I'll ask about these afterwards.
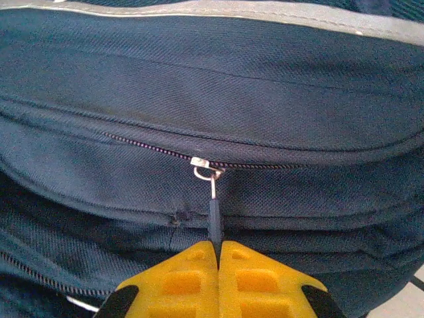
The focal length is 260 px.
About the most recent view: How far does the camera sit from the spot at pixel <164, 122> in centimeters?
11.8
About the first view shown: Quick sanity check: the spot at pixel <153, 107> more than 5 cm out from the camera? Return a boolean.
true
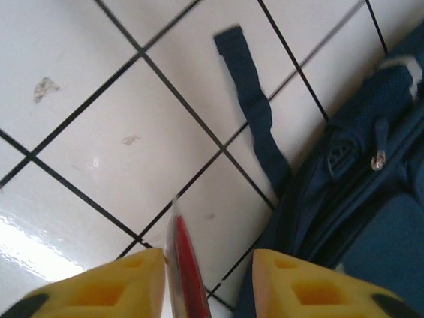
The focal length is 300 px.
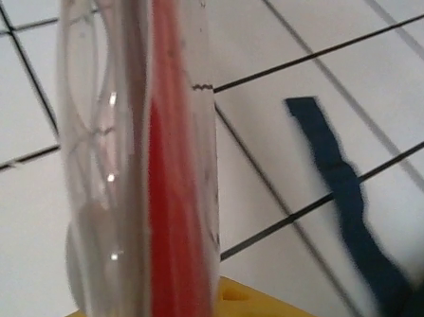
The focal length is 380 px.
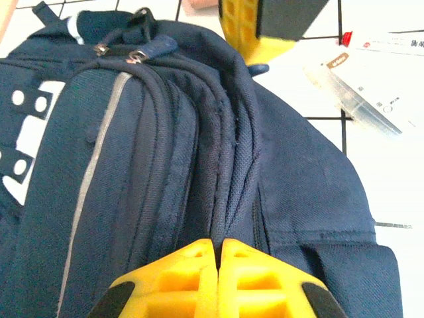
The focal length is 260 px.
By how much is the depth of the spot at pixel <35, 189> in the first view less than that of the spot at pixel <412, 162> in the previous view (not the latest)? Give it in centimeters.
13.7
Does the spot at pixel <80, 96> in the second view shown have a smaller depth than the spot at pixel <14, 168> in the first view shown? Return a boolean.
false
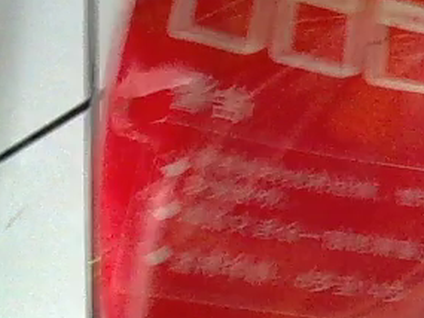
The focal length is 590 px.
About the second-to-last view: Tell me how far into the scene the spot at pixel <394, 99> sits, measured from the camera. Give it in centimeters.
23.4
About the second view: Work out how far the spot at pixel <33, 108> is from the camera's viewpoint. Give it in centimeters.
18.0
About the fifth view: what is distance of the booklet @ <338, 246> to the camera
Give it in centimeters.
8.3
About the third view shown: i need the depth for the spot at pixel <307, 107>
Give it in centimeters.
27.2
